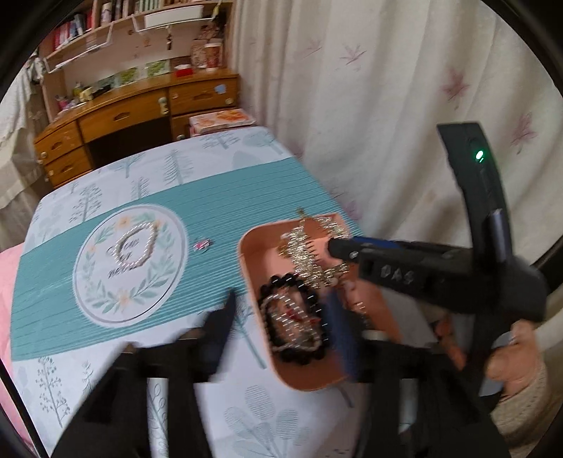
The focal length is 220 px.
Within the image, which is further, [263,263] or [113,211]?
[113,211]

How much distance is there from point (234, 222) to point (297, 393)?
0.234 m

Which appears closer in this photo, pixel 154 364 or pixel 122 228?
pixel 154 364

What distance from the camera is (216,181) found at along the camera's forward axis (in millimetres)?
357

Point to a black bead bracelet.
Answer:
(278, 285)

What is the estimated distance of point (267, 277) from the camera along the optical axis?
252 mm

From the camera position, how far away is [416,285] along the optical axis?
3.57 inches

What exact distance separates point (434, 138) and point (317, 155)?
0.294 metres

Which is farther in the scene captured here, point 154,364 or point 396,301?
point 396,301

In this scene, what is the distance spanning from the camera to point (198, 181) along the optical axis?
1.161 ft

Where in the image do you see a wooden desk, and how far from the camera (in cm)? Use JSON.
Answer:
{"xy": [123, 116], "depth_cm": 69.9}

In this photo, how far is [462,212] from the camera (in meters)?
0.195

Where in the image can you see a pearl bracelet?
(137,247)

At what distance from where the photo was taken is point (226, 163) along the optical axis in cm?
39.3

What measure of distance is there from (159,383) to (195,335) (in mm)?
161

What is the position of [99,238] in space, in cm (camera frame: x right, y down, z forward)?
(-28.9, -0.1, 25.6)

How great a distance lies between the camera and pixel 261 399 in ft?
0.553

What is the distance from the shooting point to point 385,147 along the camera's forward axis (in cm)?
35.5

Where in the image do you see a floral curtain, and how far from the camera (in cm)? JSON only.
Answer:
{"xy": [387, 88], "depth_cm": 28.3}

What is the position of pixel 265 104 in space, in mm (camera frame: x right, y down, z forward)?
(-64, -570, 791)

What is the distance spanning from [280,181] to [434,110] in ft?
0.922

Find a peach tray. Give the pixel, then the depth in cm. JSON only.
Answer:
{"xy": [251, 247], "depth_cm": 24.8}
